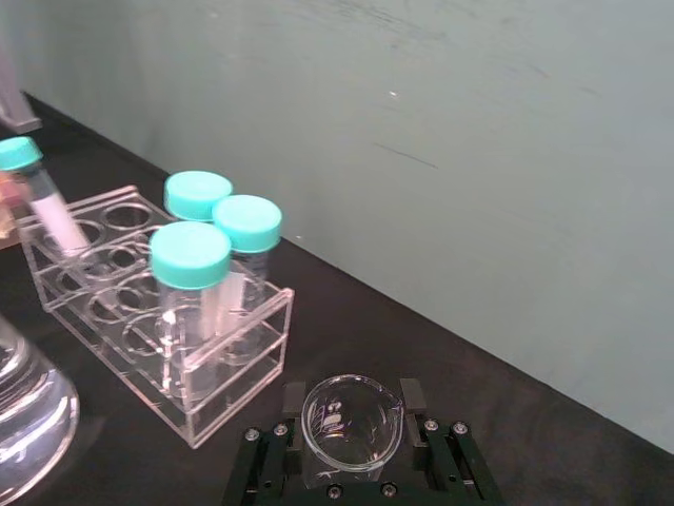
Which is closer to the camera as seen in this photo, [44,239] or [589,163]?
[44,239]

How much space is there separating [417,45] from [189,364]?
22.94 inches

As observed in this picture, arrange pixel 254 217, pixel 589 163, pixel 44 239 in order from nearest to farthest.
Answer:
pixel 254 217 → pixel 44 239 → pixel 589 163

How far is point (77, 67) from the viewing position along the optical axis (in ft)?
3.608

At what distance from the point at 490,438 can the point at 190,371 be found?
199mm

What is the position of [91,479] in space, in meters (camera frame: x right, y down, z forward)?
(-0.125, 0.115, 0.211)

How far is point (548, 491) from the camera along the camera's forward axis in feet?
0.816

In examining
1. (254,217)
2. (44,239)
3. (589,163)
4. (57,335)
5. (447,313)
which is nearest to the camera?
(254,217)

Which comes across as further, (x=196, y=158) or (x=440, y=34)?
(x=196, y=158)

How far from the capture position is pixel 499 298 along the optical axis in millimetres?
730

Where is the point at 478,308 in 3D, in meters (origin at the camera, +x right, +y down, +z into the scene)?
(0.264, 0.100, 0.763)

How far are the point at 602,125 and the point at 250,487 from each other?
59.5 centimetres

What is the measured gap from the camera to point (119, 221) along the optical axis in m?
0.312

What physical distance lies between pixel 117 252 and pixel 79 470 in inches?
5.83

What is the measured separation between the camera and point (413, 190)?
2.364ft

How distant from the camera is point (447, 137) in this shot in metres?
0.646

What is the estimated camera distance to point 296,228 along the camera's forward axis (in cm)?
92.3

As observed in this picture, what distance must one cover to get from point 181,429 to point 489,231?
1.885 feet

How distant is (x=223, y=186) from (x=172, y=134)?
2.944ft

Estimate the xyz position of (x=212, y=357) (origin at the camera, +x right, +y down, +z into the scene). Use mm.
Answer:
(-65, 55, 219)

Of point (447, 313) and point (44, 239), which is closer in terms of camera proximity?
point (44, 239)

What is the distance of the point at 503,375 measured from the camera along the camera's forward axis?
0.315 meters

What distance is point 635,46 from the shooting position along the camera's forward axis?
47.4 centimetres
